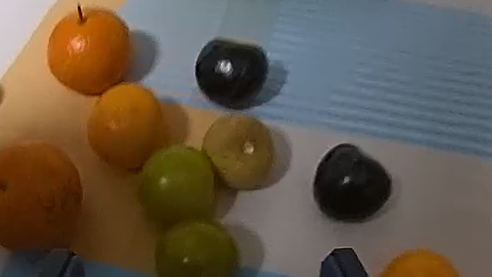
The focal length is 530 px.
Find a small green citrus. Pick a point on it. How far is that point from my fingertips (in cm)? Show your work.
Where the fingertips would meet: pixel (206, 263), depth ≈ 12.9 cm
Small green citrus: pixel (196, 255), depth ≈ 16.2 cm
Ahead = object depth - fingertip depth = 16.2 - 12.9 = 3.3 cm
Right of the fingertips ≈ -0.3 cm
Down from the fingertips ≈ 0.7 cm
Distance = √(ahead² + right² + down²) = √(3.3² + (-0.3)² + 0.7²) = 3.4 cm
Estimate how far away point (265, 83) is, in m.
0.237
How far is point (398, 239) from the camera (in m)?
0.182
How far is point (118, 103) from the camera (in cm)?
20.2
